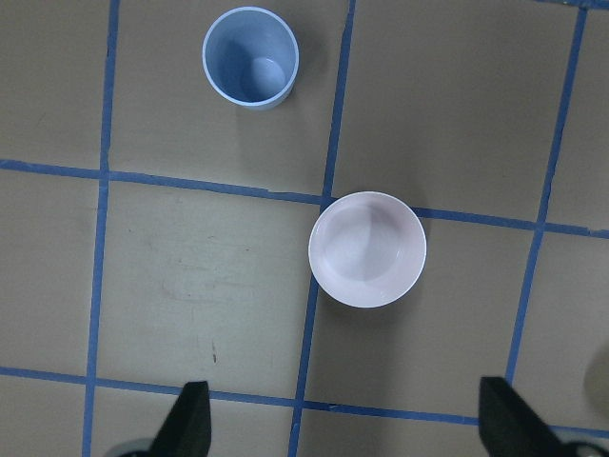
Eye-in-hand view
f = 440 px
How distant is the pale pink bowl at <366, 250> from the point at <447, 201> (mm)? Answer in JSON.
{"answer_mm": 104}
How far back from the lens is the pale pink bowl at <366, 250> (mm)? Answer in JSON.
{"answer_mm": 487}
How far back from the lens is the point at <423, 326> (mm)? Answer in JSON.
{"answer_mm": 504}
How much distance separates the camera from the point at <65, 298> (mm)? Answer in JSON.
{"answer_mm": 492}
